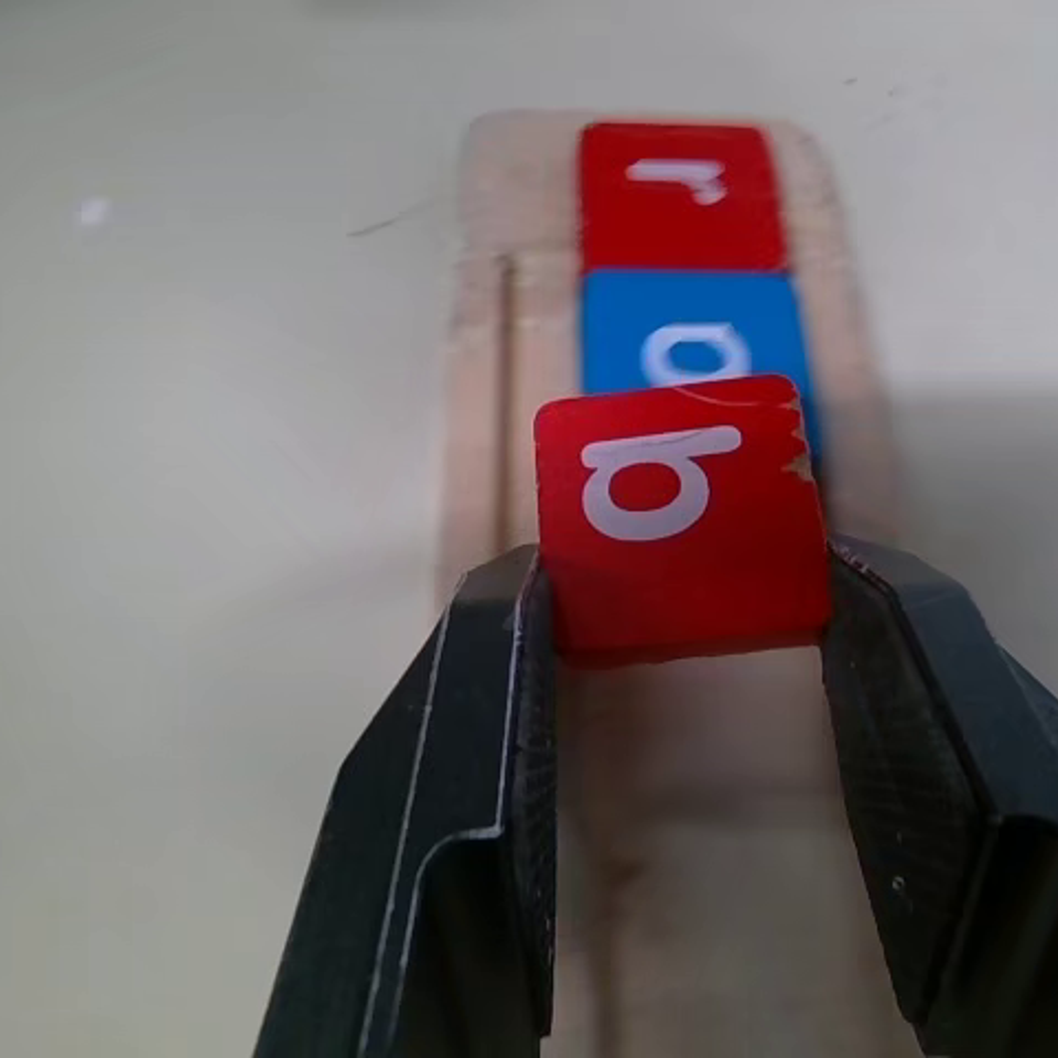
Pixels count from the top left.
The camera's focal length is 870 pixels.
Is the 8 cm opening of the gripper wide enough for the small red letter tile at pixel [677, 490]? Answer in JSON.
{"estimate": true}
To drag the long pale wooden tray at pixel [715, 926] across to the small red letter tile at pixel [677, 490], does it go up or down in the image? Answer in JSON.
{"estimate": "up"}
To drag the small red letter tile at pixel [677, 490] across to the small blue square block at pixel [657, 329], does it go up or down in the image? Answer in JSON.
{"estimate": "up"}
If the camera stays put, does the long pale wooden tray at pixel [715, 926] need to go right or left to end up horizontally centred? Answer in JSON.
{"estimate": "left"}
